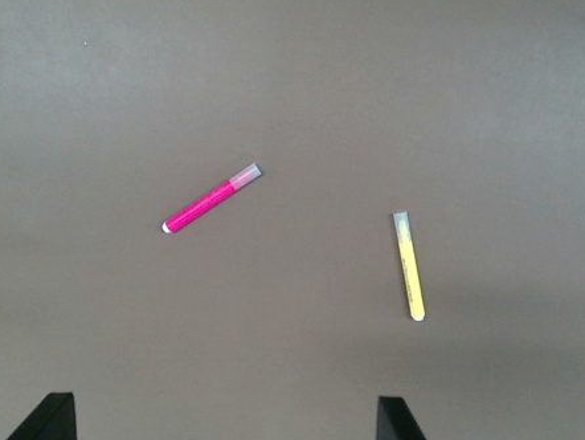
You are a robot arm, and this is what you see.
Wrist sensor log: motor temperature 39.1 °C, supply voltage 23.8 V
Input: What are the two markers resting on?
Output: The two markers are lying on a plain grayish-brown surface.
Input: What distance separates the yellow pen at <409, 267> from the magenta pen at <212, 199>?
Output: 246 mm
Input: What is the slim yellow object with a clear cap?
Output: A yellow marker pen.
Input: I'm checking: the surface at <311, 157> further than 300 mm from the camera?
Output: yes
Input: Checking: how far is the yellow pen at <409, 267> from my camera right now?
Output: 615 mm
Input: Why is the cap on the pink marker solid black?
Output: It isn't; the cap is translucent.
Input: How far off is the magenta pen at <212, 199> from whoever took this picture?
Output: 593 mm
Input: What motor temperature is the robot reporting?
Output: The motor temperature is reported as 39.1 °C.
